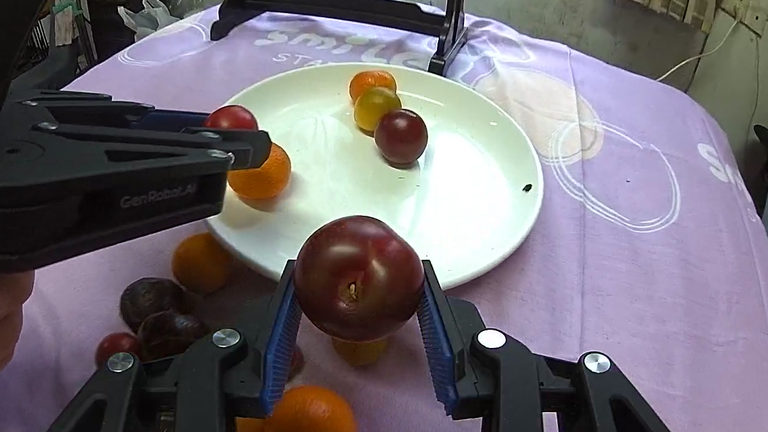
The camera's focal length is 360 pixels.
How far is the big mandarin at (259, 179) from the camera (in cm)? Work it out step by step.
True size ≈ 4.2 cm
Endpoints: (236, 194), (290, 160)
Apparent size = √((290 - 236)² + (194 - 160)²) = 64 px
Distance from the camera = focal length × true size / apparent size = 360 × 4.2 / 64 = 23.6 cm
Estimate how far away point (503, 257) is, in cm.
18.1
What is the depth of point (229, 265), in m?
0.199
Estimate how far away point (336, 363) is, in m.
0.174
